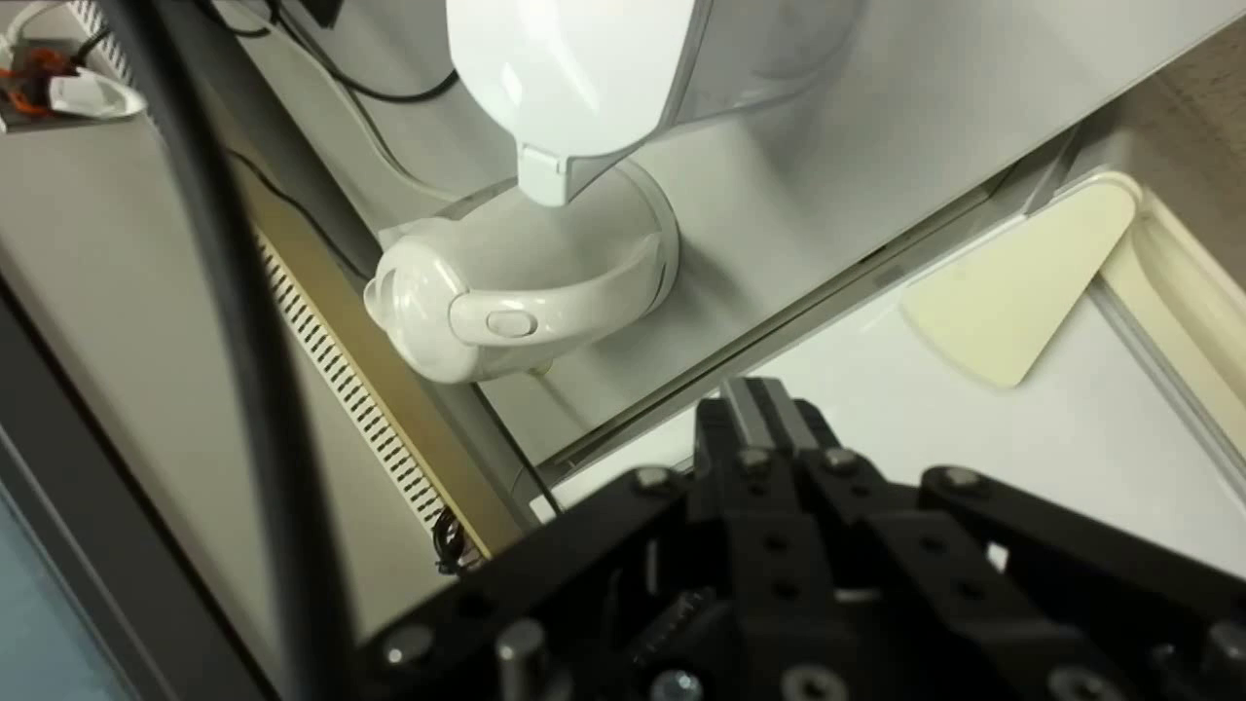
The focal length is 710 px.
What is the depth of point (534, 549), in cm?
10.2
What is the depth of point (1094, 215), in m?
0.353
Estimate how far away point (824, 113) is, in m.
0.552
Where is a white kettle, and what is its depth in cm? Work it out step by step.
Position in the image: (545, 282)
Edge pixels: (497, 195), (553, 359)
Size in pixels = sqrt((553 - 497)^2 + (359 - 195)^2) = 173 px
Physical size ≈ 12.9 cm
Distance = focal length * physical size / size in pixels = 710 * 12.9 / 173 = 52.9 cm
